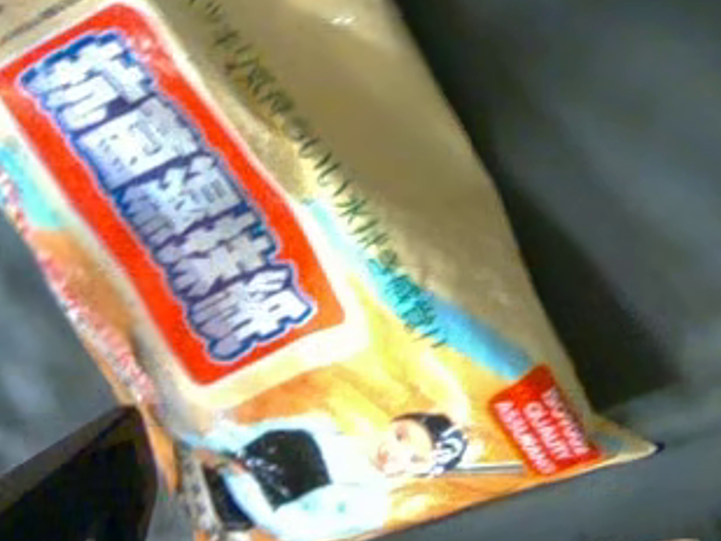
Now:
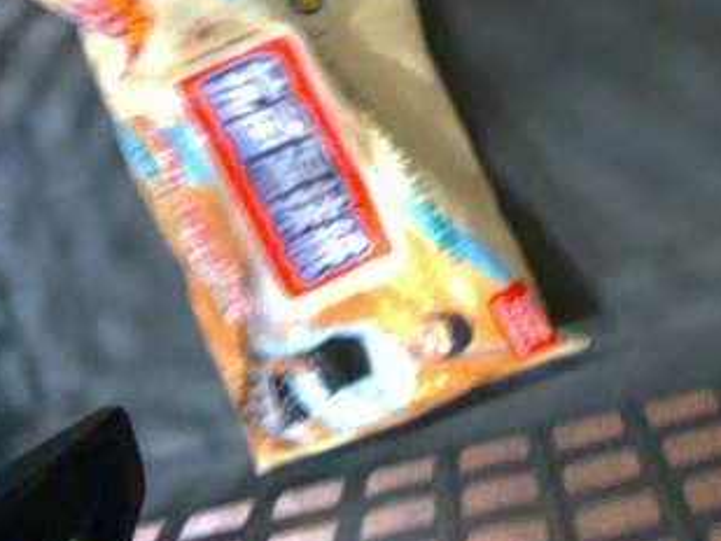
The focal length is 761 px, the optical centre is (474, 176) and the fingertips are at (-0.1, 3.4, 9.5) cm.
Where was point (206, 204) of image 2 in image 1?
[65, 252]
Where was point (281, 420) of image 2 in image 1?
[220, 524]
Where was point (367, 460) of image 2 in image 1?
out of view
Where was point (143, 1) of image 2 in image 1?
out of view
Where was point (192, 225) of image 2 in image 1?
[56, 278]
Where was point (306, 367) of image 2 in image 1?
[240, 466]
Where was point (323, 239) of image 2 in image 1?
[243, 298]
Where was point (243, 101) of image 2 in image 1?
[93, 102]
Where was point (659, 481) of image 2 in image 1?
out of view
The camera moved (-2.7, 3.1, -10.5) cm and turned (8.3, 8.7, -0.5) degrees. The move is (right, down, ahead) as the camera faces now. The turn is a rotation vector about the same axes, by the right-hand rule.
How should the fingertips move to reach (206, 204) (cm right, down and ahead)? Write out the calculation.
In image 1: (65, 252)
Lens distortion: small
Corrected for the turn = (65, 252) rotated by (-8.3, -8.7, 0.5) degrees = (-114, 375)
Shift in x = -114 - 206 = -320 px
Pixels from centre = -114 - 474 = -588 px
Depth = (focal length × move right - pixels from centre × move ahead) / shift = (761 × (-2.7) - (-588) × (-10.5)) / (-320) = (-2054.7 - 6174) / (-320) = -8228.7 / (-320) = 25.7 cm
Right of the camera = (x - centre x) × depth / focal length = (206 - 474) × 25.7 / 761 = -9.1 cm
Down from the camera = (y - centre y) × depth / focal length = (204 - 176) × 25.7 / 761 = 0.9 cm
From the fingertips = (right, down, depth) - fingertips = (-9.1, 0.9, 25.7) - (-0.1, 3.4, 9.5) = (-9.0, -2.5, 16.2) cm
Is that point where the fingertips would close? no
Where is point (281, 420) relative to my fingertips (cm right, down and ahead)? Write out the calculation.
In image 1: (220, 524)
Lens distortion: small
Corrected for the turn = (220, 524) rotated by (-8.3, -8.7, 0.5) degrees = (50, 696)
Shift in y = 696 - 420 = 276 px
Pixels from centre = 696 - 176 = 520 px
Depth = (focal length × move down - pixels from centre × move ahead) / shift = (761 × 3.1 - 520 × (-10.5)) / 276 = (2359.1 - (-5460)) / 276 = 7819.1 / 276 = 28.3 cm
Right of the camera = (x - centre x) × depth / focal length = (281 - 474) × 28.3 / 761 = -7.2 cm
Down from the camera = (y - centre y) × depth / focal length = (420 - 176) × 28.3 / 761 = 9.1 cm
From the fingertips = (right, down, depth) - fingertips = (-7.2, 9.1, 28.3) - (-0.1, 3.4, 9.5) = (-7.1, 5.7, 18.8) cm
Is that point where the fingertips would close? no
